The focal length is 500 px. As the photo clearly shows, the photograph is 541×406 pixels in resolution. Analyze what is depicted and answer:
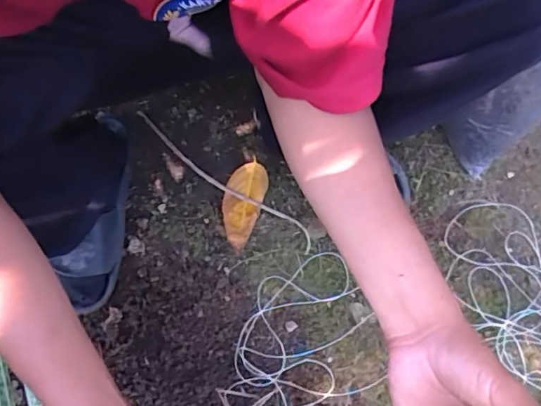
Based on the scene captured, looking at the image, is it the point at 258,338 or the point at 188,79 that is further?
the point at 188,79

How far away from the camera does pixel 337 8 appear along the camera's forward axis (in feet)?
1.053

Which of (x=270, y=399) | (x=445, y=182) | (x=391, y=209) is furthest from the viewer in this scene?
(x=445, y=182)

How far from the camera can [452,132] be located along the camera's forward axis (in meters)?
0.662

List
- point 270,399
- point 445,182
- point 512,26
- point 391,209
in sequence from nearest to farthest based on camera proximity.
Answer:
point 512,26
point 391,209
point 270,399
point 445,182

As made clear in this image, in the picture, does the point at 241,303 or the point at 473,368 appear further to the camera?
the point at 241,303

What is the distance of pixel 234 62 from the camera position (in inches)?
28.65

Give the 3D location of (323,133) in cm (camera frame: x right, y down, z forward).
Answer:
(3.9, -5.2, 37.9)

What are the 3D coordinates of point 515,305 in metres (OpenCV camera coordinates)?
(0.311, 0.130, 0.655)

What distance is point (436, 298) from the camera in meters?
0.337

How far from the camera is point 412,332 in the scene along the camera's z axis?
1.099 ft

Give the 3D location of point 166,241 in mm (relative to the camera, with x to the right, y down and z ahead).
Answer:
(-142, 53, 675)

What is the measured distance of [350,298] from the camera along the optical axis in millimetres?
651

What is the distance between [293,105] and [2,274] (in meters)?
0.251

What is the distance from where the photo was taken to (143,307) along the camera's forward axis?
64.0cm

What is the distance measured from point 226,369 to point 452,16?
467mm

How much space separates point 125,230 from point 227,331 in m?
0.191

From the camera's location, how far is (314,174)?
0.384m

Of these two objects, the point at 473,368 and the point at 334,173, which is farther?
the point at 334,173

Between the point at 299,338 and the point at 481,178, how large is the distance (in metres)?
0.321

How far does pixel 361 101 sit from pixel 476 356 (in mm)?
188

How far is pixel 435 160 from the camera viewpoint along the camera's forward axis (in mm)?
700

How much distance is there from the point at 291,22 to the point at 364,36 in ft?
0.162
